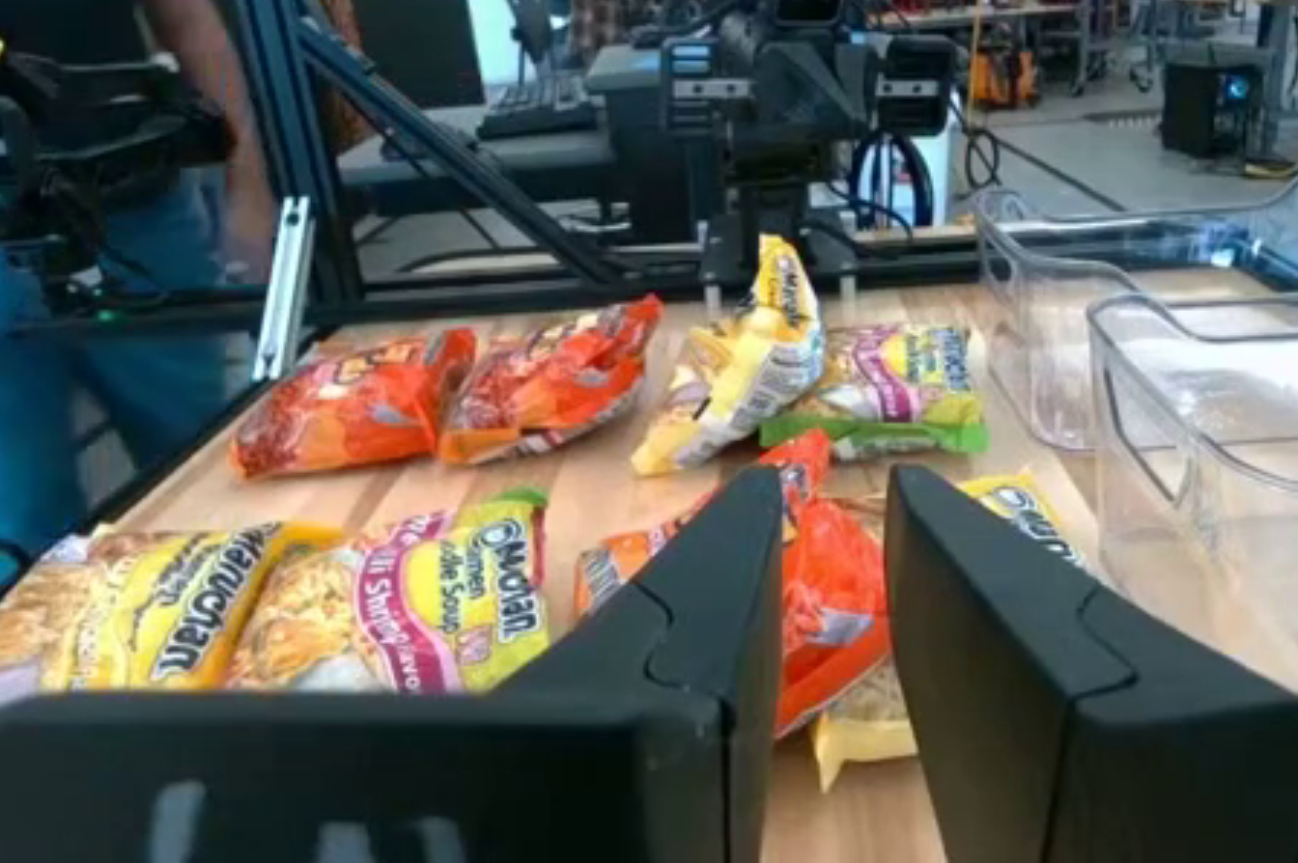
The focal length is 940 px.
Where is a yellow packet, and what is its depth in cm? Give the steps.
Pixel: (751, 366)
Edge pixels: (671, 471), (810, 279)
Size in the image = √((810 - 671)² + (471 - 279)²) = 237 px
Physical size ≈ 13.0 cm
Distance = focal length · physical size / size in the image = 940 · 13.0 / 237 = 51.6 cm
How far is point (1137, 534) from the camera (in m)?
0.382
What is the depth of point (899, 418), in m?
0.479
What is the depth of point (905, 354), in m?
0.505
